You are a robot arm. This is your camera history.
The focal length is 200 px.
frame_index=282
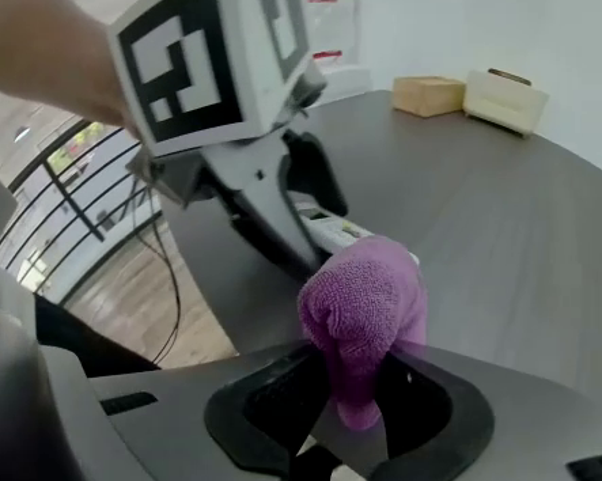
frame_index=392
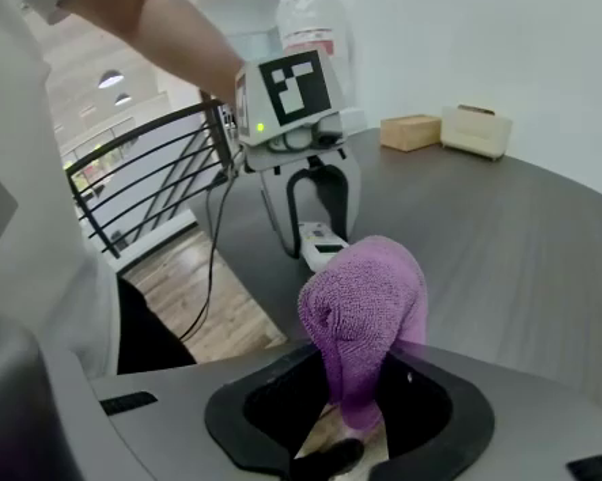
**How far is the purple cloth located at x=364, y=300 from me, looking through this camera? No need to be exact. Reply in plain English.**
The camera is 78 millimeters from the purple cloth located at x=364, y=300.

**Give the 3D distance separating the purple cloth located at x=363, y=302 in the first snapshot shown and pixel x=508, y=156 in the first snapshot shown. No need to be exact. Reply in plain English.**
They're about 431 millimeters apart.

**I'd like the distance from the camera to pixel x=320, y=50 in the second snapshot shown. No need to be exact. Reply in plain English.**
It's 132 millimeters away.

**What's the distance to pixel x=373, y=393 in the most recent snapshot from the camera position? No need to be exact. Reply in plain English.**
85 millimeters, roughly.

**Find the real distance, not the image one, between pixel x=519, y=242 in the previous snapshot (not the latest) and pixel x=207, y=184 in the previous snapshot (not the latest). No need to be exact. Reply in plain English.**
Approximately 278 millimeters.

